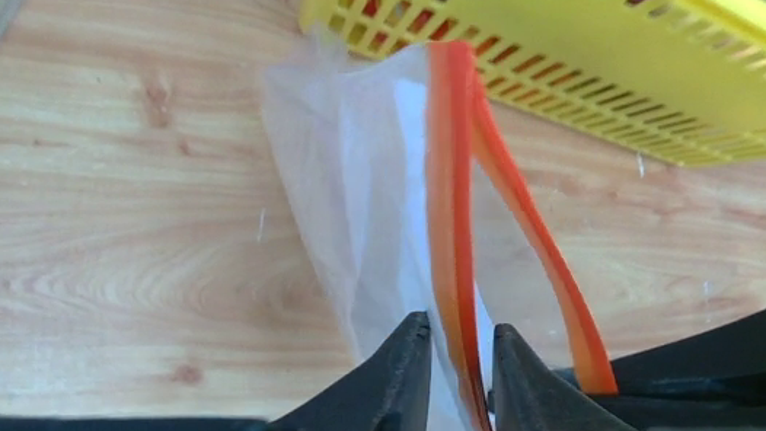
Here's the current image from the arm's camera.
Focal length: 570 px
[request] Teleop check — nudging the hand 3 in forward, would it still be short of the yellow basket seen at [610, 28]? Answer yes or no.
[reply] Yes
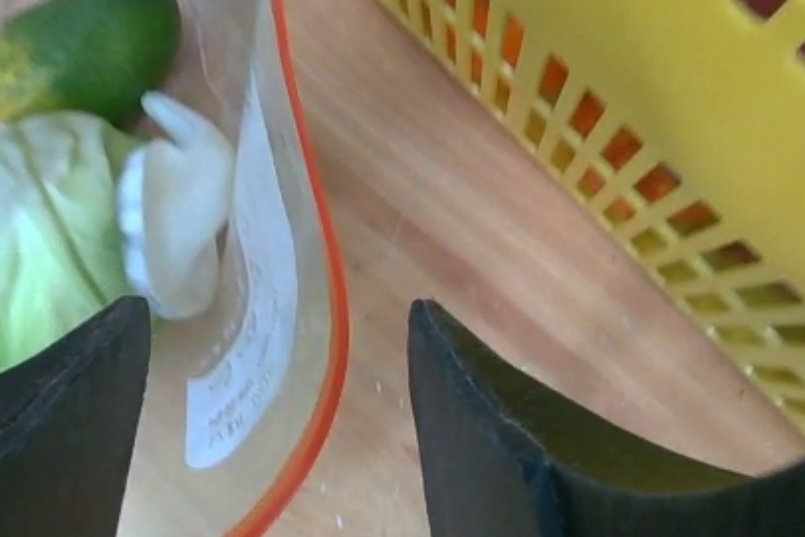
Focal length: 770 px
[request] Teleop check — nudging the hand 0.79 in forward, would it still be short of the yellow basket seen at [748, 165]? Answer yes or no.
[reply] Yes
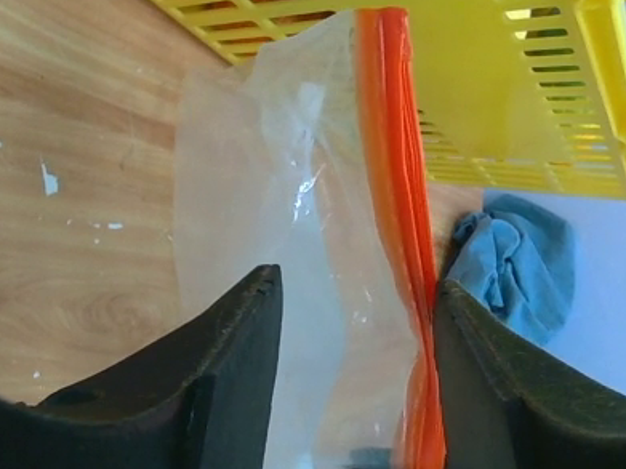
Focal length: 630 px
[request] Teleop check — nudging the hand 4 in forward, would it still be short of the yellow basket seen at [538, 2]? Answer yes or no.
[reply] Yes
